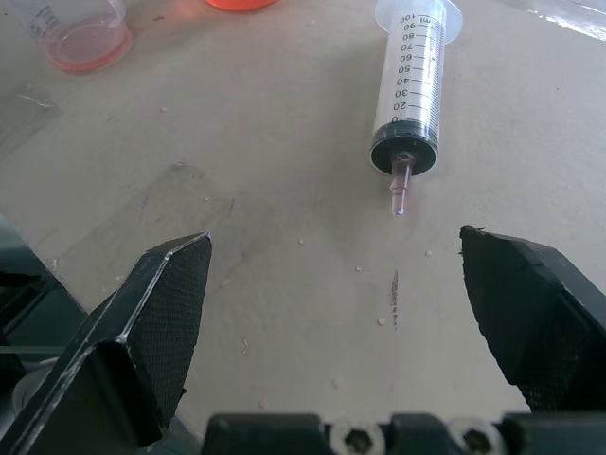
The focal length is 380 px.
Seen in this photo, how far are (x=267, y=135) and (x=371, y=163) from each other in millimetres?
69

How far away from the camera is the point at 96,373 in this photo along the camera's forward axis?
59 mm

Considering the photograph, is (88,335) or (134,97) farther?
(134,97)

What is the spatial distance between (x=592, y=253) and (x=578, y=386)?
0.16m

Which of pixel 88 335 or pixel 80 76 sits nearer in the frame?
pixel 88 335

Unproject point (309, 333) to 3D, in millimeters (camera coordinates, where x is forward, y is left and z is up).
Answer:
(176, -6, -50)

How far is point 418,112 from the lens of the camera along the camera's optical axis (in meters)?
0.20

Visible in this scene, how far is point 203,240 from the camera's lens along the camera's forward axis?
97 mm

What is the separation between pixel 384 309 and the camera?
177 millimetres

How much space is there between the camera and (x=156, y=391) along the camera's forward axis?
0.07 metres

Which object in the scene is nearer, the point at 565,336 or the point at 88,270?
the point at 565,336

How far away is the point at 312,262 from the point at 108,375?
0.14 metres

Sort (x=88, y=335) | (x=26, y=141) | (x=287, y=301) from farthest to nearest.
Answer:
(x=26, y=141) → (x=287, y=301) → (x=88, y=335)

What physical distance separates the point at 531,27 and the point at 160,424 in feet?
1.09

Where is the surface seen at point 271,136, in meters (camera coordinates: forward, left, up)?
(0.238, 0.016, 0.057)

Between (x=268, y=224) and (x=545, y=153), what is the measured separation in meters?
0.17

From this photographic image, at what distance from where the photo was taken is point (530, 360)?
2.81 inches

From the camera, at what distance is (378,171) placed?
213mm

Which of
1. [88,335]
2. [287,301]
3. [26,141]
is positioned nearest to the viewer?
[88,335]

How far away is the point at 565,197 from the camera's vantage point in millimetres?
201

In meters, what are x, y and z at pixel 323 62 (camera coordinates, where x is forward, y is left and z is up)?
(0.262, -0.019, 0.115)

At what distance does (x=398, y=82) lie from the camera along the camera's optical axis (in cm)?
21.0

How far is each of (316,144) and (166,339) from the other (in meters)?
0.18
